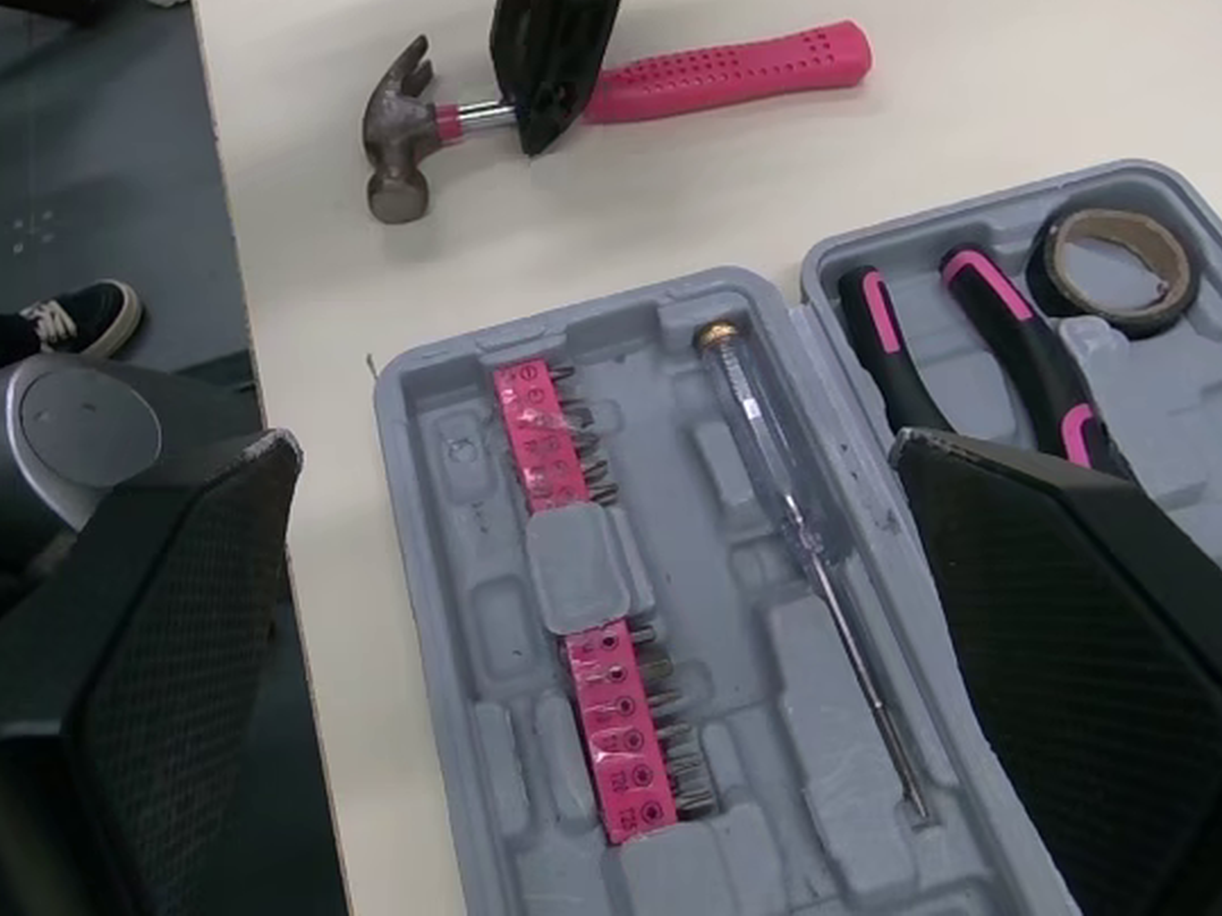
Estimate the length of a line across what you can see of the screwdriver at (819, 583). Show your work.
True size ≈ 12.8 cm
Edge pixels: (714, 324), (907, 801)
Apparent size = sqrt((907 - 714)^2 + (801 - 324)^2) = 515 px
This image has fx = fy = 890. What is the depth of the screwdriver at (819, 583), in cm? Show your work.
Distance from the camera = focal length * true size / apparent size = 890 * 12.8 / 515 = 22.1 cm
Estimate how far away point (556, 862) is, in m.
0.20
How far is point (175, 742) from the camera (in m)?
0.07
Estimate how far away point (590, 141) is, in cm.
30.8
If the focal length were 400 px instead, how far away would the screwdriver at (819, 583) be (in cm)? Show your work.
Distance from the camera = focal length * true size / apparent size = 400 * 12.8 / 515 = 9.9 cm
